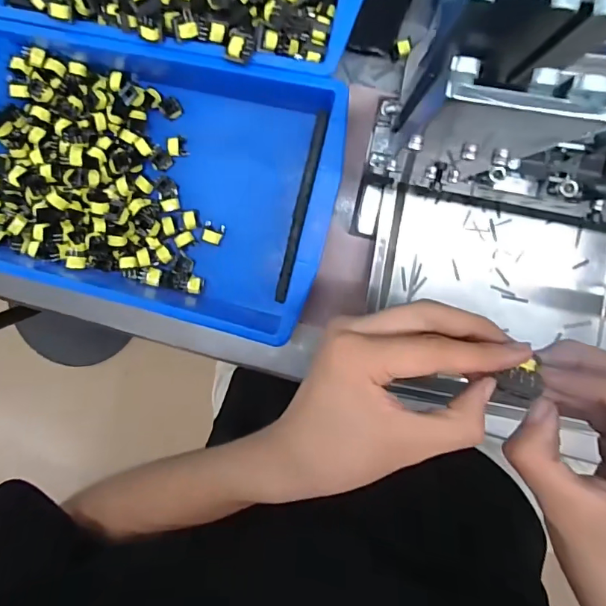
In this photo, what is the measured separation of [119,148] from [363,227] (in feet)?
0.87

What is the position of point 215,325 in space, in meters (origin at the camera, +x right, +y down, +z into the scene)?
(-0.083, 0.017, 0.425)

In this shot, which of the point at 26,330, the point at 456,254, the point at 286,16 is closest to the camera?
the point at 286,16

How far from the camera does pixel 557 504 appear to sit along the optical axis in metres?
0.25

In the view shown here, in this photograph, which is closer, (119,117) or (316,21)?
(316,21)

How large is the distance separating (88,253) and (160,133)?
5.76 inches

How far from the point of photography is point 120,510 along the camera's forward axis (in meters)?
0.35

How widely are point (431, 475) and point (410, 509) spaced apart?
0.03 m

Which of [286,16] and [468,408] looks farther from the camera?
[286,16]

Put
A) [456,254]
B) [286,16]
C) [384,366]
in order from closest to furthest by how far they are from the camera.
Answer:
[384,366], [286,16], [456,254]

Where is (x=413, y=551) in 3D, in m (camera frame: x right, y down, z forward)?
(0.083, 0.190, 0.409)

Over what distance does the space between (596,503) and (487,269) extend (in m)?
0.26

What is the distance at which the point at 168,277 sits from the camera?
18.47 inches

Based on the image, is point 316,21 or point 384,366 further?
point 316,21

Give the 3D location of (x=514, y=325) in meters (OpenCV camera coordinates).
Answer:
(0.199, 0.015, 0.471)

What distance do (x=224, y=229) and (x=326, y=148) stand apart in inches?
5.80

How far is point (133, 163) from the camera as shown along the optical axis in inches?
17.92

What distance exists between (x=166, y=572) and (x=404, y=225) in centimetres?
35.8

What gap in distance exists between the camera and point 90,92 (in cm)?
42.3

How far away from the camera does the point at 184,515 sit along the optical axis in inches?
13.01

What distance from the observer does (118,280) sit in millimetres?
449

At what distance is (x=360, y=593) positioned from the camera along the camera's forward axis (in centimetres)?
40.6

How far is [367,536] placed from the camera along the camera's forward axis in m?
0.41
